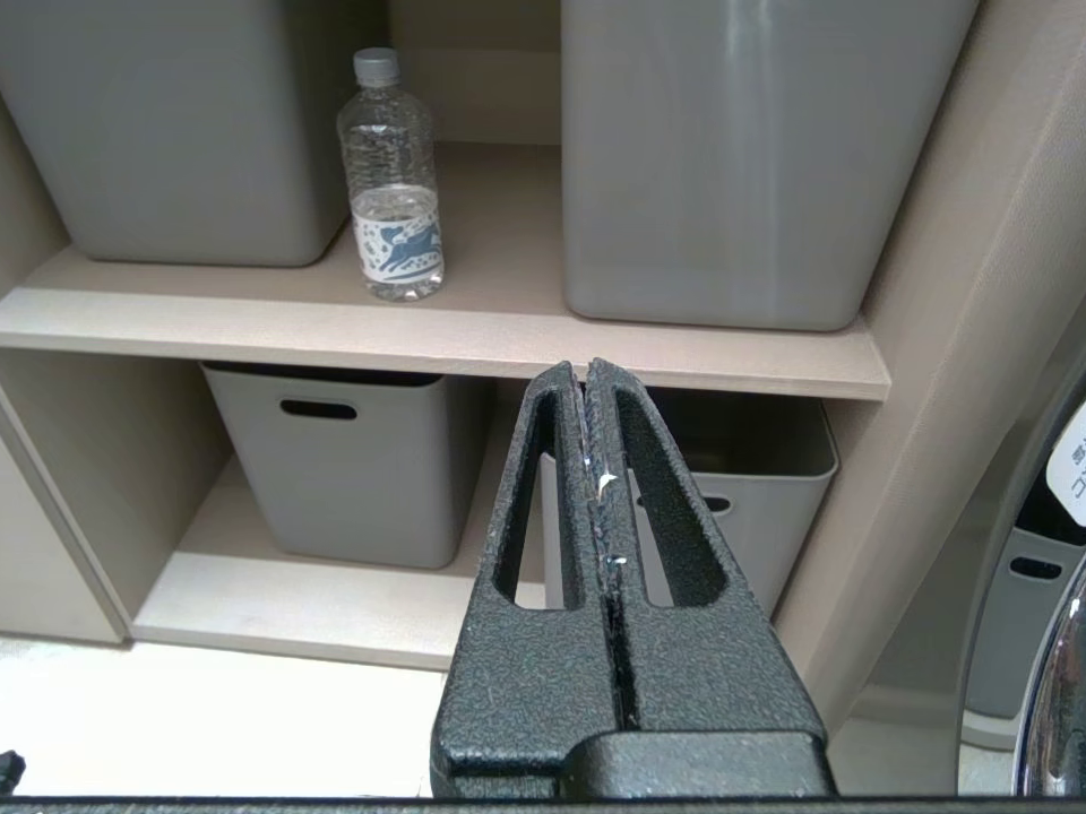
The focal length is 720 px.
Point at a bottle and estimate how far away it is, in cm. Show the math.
Position in the image: (386, 126)
Edge pixels: (373, 49), (411, 300)
Apparent size = √((411 − 373)² + (300 − 49)²) = 254 px
True size ≈ 19.2 cm
Depth = focal length × true size / apparent size = 720 × 19.2 / 254 = 54.4 cm
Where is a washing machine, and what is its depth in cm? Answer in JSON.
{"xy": [1085, 668], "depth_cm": 30.3}
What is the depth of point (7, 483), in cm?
65.7
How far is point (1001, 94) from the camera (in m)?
0.397
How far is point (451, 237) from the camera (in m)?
0.690
